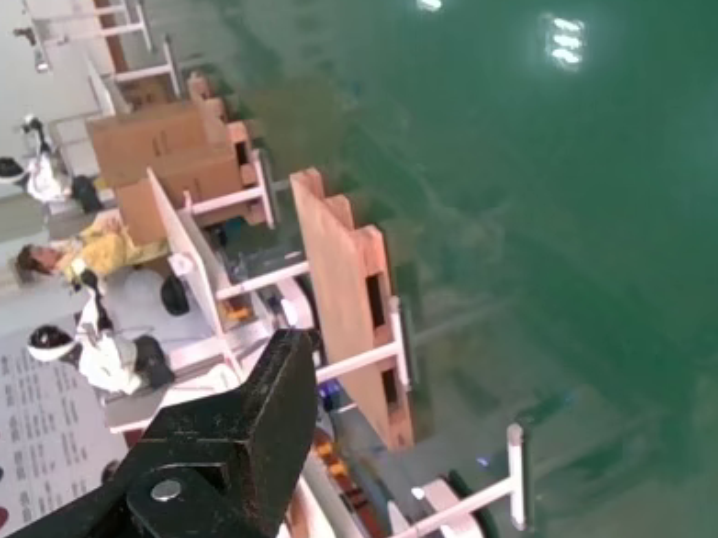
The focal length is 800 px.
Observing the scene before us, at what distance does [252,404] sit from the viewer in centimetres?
13.6

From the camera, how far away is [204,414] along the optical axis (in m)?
0.135

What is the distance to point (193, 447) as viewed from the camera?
125mm

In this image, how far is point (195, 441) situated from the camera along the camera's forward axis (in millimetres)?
127
